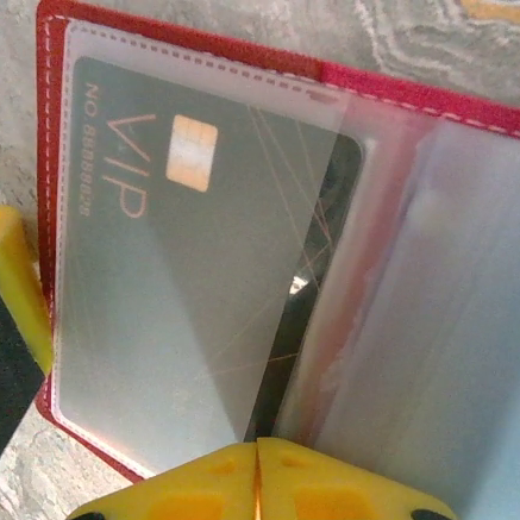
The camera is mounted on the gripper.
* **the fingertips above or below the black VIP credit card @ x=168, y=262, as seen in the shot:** Below
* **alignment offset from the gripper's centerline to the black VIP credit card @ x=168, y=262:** Left: 0.018 m, then up: 0.035 m
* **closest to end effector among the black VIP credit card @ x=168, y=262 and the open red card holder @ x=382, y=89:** The black VIP credit card
